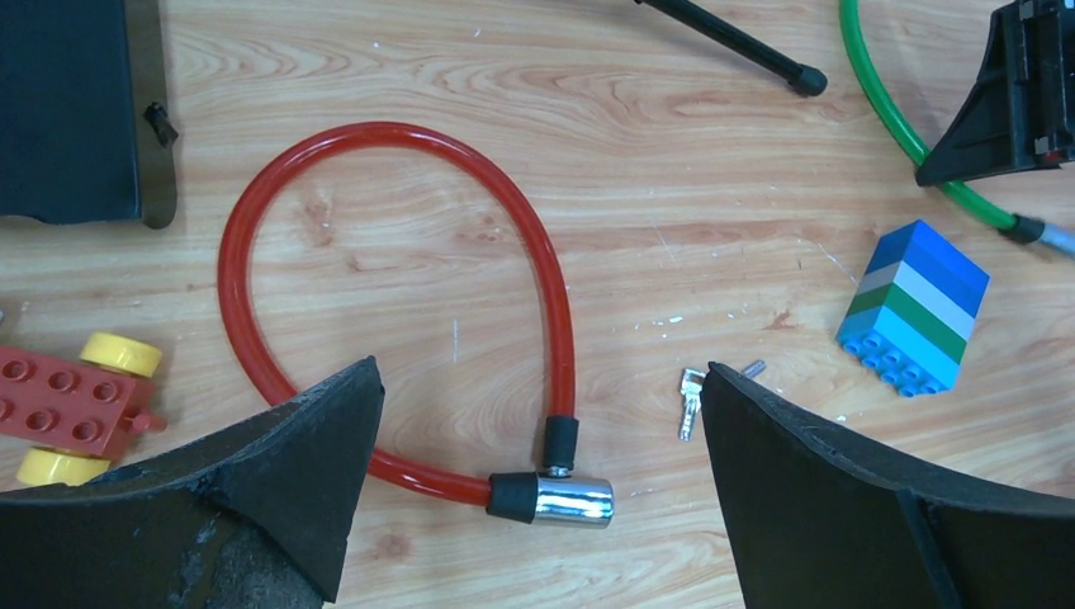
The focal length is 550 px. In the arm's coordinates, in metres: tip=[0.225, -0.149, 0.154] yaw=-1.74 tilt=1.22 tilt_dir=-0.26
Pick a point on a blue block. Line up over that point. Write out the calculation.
Blue block: at (879, 336)
Where the gripper would land: (470, 429)
Gap right in the image ~ 0.241 m
Gap up in the image ~ 0.060 m
Image right, in the arm's axes = (cos(yaw), sin(yaw)) = (cos(-1.74), sin(-1.74)) = (-0.168, -0.986)
Image up, in the arm's axes = (-sin(yaw), cos(yaw)) = (0.986, -0.168)
Move = gap right * image right + gap up * image up = 0.241 * (-0.168, -0.986) + 0.060 * (0.986, -0.168) = (0.019, -0.248) m
New position = tip + move = (0.225, -0.149) + (0.019, -0.248) = (0.244, -0.397) m
Length of the move = sqrt(0.019**2 + (-0.248)**2) = 0.249 m
Lined up already (within 0.02 m)? 0.249 >= 0.02, so no
